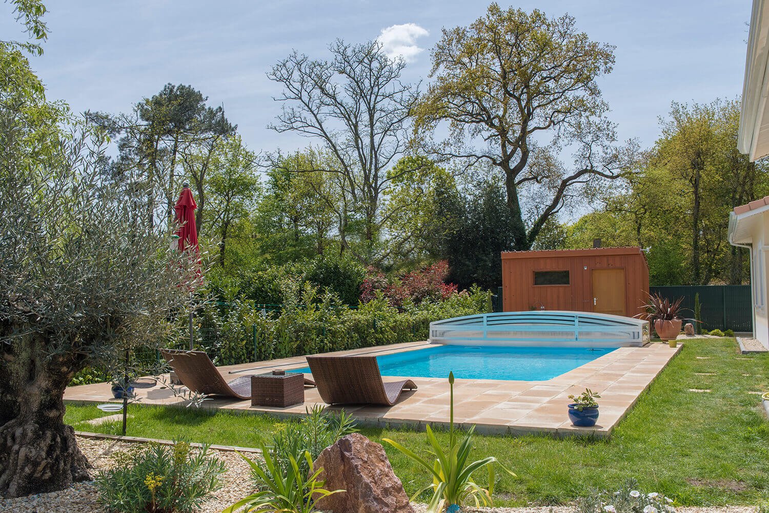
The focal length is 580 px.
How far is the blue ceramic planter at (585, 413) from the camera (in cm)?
470.7
